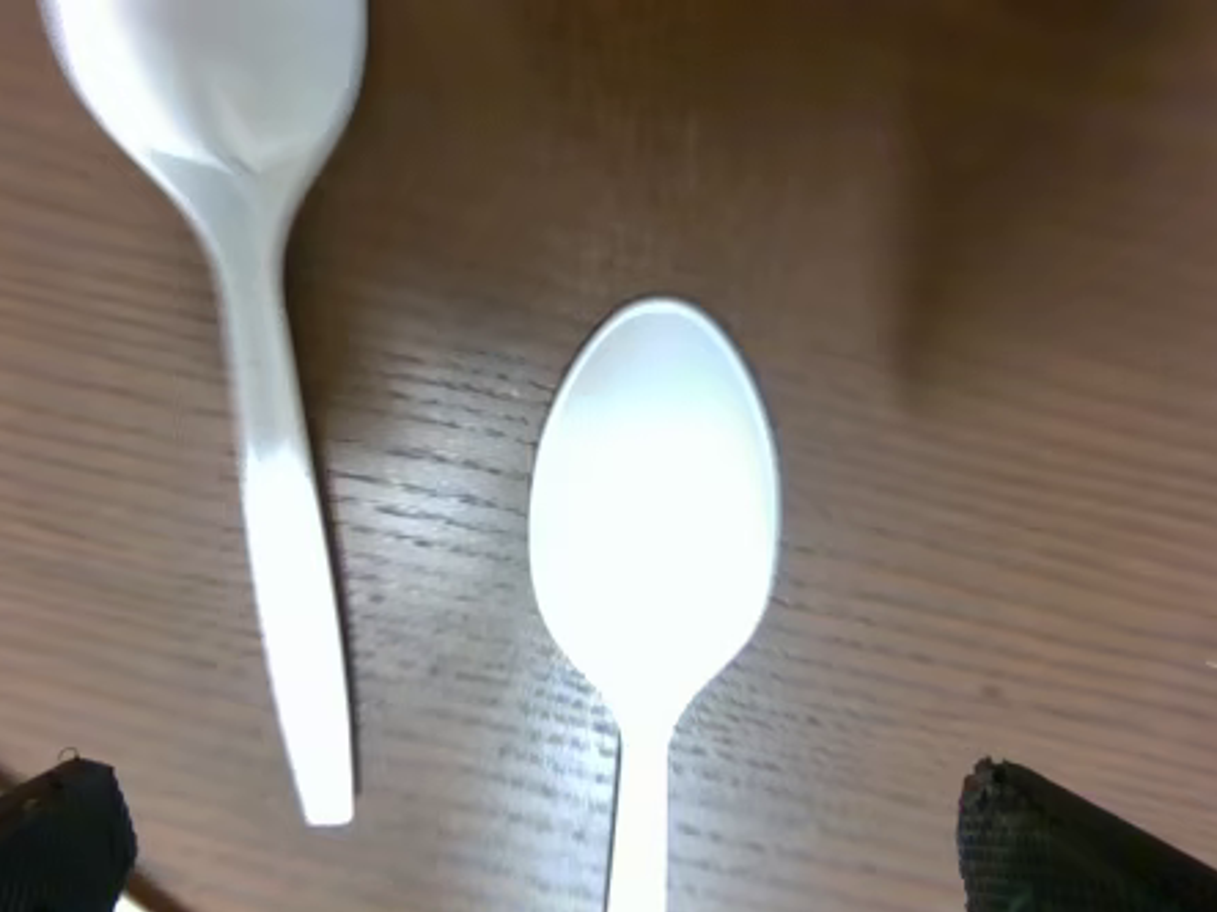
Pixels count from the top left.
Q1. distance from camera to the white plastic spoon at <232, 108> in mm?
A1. Around 114 mm.

